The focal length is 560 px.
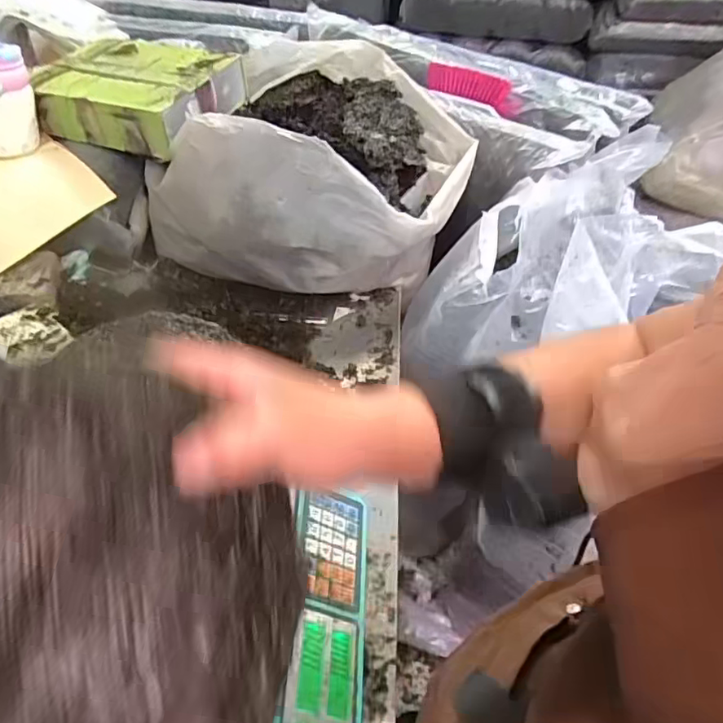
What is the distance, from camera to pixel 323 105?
1.023 meters

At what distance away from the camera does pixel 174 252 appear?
0.959 metres

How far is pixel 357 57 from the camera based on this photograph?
110.9 cm

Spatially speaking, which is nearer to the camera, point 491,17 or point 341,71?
point 341,71

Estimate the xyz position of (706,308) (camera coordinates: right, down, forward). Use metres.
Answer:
(0.114, -0.018, 0.195)

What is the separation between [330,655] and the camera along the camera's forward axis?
1.803 feet

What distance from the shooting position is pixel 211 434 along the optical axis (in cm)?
23.2

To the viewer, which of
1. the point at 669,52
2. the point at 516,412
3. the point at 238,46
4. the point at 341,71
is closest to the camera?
the point at 516,412

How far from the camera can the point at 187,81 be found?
0.949 metres

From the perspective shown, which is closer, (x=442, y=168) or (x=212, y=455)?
(x=212, y=455)

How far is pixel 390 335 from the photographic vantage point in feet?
3.007

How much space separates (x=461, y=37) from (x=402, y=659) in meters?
2.315

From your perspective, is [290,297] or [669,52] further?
[669,52]

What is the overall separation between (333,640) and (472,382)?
369 millimetres

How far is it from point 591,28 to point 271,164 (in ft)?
6.732

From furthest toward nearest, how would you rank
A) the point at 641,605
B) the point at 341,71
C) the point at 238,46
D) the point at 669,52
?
the point at 669,52
the point at 238,46
the point at 341,71
the point at 641,605

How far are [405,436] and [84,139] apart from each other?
99.0 cm

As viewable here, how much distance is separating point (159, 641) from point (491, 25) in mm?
2617

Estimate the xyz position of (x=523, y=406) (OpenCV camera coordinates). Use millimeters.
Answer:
(88, 24, 317)

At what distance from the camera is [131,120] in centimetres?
90.1

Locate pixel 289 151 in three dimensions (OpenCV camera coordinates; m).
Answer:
(-0.105, -0.308, 0.792)

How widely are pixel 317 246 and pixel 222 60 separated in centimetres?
46.9

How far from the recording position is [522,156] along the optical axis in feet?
3.556
